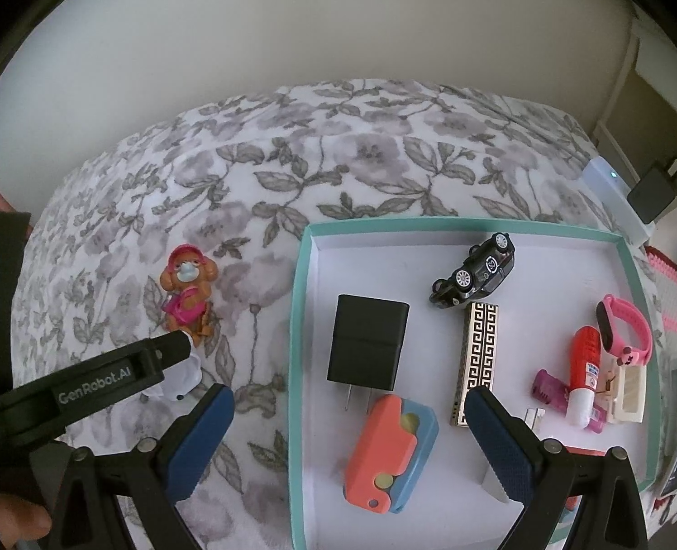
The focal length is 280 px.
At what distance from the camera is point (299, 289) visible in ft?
0.57

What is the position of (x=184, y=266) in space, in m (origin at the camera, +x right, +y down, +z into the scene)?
(-0.117, -0.009, 0.189)

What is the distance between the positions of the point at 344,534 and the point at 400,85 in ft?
1.62

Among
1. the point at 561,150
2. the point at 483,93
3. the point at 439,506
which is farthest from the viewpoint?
the point at 483,93

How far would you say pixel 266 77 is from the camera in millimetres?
381

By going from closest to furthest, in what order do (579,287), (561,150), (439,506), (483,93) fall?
(439,506), (579,287), (561,150), (483,93)

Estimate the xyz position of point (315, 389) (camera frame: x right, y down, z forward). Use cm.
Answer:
(-1.5, 7.3, 16.7)

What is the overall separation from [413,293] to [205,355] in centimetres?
16.2

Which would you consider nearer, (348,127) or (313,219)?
(313,219)

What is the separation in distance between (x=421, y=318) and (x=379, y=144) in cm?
17.5

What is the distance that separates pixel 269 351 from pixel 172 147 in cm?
36.5

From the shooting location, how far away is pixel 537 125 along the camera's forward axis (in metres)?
0.27

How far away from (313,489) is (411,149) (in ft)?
0.96

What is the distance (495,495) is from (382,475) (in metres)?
0.09

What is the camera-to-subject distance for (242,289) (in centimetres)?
21.1

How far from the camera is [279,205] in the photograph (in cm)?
24.3

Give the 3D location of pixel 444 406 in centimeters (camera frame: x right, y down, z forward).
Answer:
(6.6, 8.1, 15.1)

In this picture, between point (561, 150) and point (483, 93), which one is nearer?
point (561, 150)

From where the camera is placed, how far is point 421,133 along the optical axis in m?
0.27

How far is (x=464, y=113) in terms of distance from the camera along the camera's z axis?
28.5 cm

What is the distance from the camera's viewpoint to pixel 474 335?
154 mm

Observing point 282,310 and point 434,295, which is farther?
point 282,310

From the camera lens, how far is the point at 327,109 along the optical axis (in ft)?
1.03
